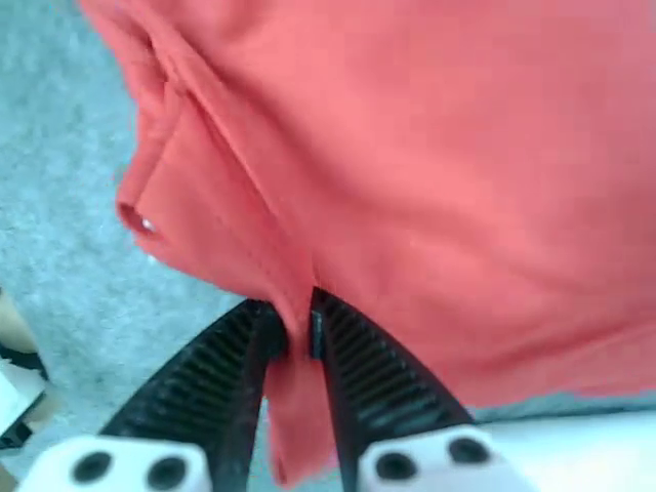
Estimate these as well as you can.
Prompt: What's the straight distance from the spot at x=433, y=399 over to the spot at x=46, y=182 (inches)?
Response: 6.2 in

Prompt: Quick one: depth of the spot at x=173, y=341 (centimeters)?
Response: 20.3 cm

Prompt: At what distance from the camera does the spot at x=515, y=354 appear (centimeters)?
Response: 16.7 cm

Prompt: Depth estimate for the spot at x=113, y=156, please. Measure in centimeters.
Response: 16.3 cm

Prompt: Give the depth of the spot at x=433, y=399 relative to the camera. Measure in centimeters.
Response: 9.1 cm

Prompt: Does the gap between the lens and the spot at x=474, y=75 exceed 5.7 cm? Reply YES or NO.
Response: YES

